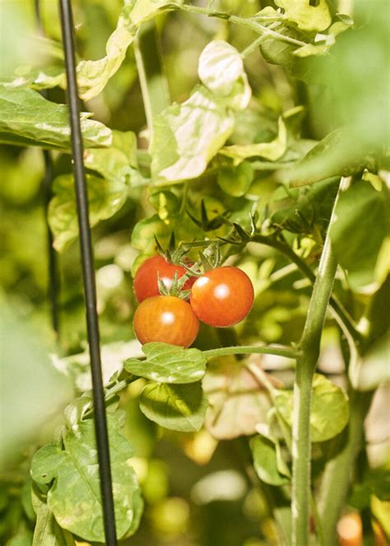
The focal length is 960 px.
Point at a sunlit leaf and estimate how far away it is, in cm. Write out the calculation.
Pixel: (85, 481)
Edges: (62, 436), (122, 537)
Size in the image = sqrt((122 - 62)^2 + (537 - 436)^2) = 117 px
True size: about 4.6 cm
Depth = focal length * true size / size in the image = 960 * 4.6 / 117 = 37.7 cm
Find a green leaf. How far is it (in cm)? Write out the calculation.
Pixel: (200, 118)
Edges: (160, 184), (236, 50)
Size in the image = sqrt((236 - 160)^2 + (184 - 50)^2) = 154 px
True size: about 6.7 cm
Depth = focal length * true size / size in the image = 960 * 6.7 / 154 = 41.8 cm
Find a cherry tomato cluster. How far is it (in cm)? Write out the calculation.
Pixel: (183, 315)
Edges: (136, 309), (253, 293)
Size in the image = sqrt((253 - 136)^2 + (309 - 293)^2) = 118 px
True size: about 4.8 cm
Depth = focal length * true size / size in the image = 960 * 4.8 / 118 = 39.1 cm
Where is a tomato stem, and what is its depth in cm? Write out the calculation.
Pixel: (243, 22)
Edges: (180, 6), (305, 44)
Size in the image = sqrt((305 - 180)^2 + (44 - 6)^2) = 131 px
True size: about 5.1 cm
Depth = focal length * true size / size in the image = 960 * 5.1 / 131 = 37.4 cm
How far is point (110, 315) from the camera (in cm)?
56.6
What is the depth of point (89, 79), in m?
0.392
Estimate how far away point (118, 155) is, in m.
0.467
